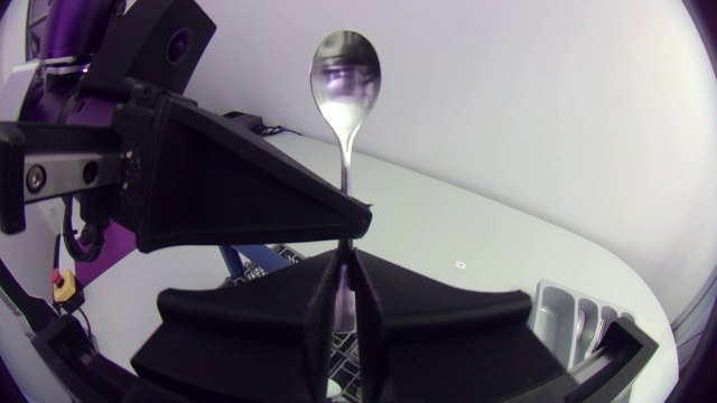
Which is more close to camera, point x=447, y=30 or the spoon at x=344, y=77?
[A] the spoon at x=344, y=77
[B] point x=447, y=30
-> A
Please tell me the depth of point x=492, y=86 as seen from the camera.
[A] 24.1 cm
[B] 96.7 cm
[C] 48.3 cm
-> C
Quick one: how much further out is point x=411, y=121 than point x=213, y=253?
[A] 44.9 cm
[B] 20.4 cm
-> B
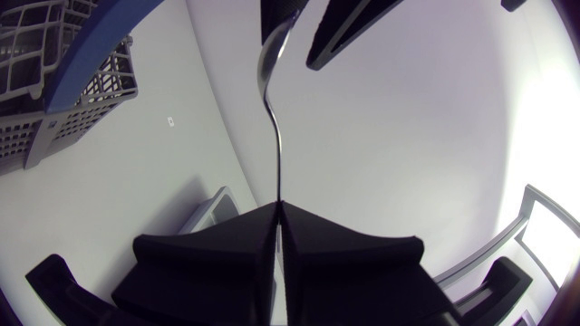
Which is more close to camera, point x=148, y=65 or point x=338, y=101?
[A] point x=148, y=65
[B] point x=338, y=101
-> A
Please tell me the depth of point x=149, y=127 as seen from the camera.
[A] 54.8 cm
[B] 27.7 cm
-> B
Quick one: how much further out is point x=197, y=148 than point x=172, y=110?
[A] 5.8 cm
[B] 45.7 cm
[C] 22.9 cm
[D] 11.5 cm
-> A
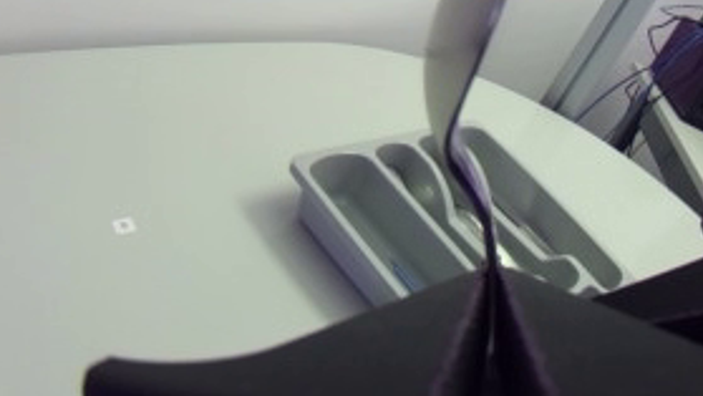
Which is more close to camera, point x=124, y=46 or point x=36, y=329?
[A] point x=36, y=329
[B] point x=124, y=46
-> A
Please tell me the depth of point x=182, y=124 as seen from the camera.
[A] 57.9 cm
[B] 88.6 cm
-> A
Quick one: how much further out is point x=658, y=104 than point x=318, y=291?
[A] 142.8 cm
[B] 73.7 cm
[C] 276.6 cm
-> B
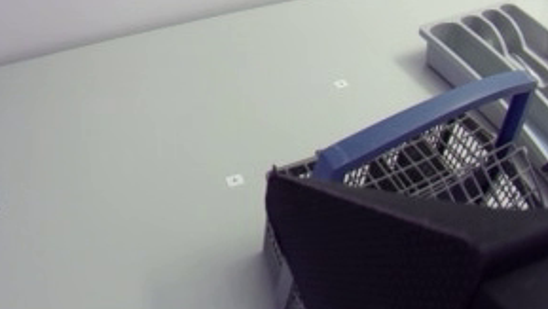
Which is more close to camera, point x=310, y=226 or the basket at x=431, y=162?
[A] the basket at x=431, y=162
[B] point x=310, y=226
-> B
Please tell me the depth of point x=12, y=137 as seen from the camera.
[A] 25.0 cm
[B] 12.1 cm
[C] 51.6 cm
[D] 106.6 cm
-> C
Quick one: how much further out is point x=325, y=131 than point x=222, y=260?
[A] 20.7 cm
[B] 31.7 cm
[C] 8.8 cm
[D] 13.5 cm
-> D
